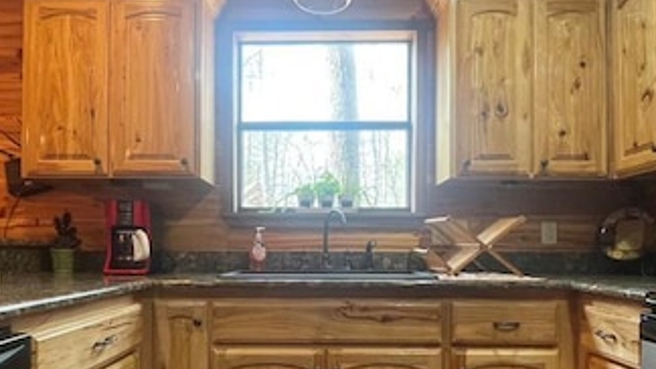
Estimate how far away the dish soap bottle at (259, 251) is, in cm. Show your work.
Opposite edges: (258, 226), (258, 271)
Actual size ~ 20.5 cm
Size in pixels = 271 - 226 = 45 px
Focal length ~ 610 px
Distance from the camera = focal length * actual size / size in pixels = 610 * 20.5 / 45 = 277.9 cm
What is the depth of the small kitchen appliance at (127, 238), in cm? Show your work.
Opposite edges: (127, 199), (127, 276)
Actual size ~ 32.2 cm
Size in pixels = 276 - 199 = 77 px
Distance from the camera = focal length * actual size / size in pixels = 610 * 32.2 / 77 = 255.1 cm
